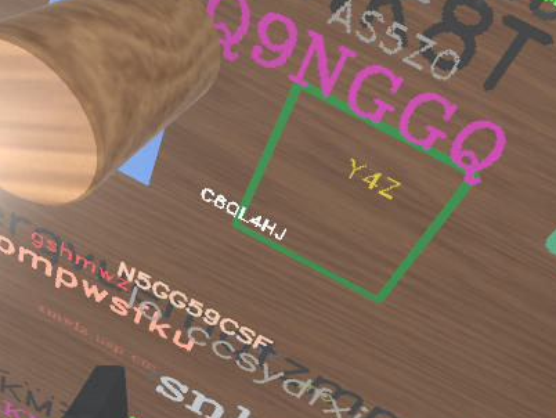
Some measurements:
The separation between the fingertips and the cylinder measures 10.0 cm.
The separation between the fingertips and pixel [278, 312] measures 3.4 cm.
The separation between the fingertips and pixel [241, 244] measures 4.9 cm.
